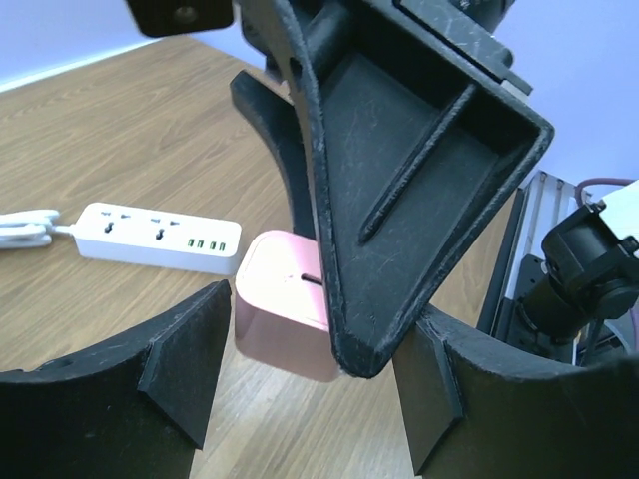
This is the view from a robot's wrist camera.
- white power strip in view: true
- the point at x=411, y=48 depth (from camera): 0.10 m
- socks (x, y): not visible
